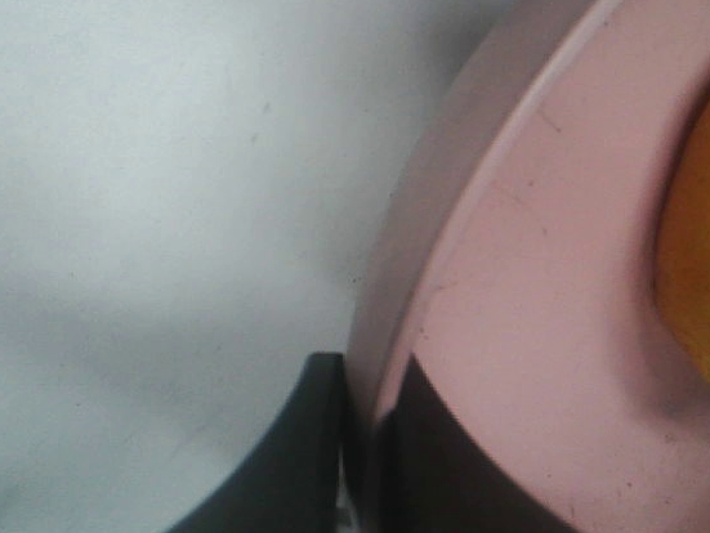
Find the depth of the surface at x=394, y=110. Report lengths in inches.
8.5 in
Please report the distance between the lens and the surface at x=432, y=437. Report lengths in inches.
3.4 in
Estimate the camera's range to the surface at x=396, y=104. Report lengths in inches.
8.5 in
Is distance camera to the surface at x=398, y=148 smaller than 5 in? (Y/N)
N
Which has the larger distance to the camera, the surface at x=344, y=478 or the surface at x=264, y=177?
the surface at x=264, y=177
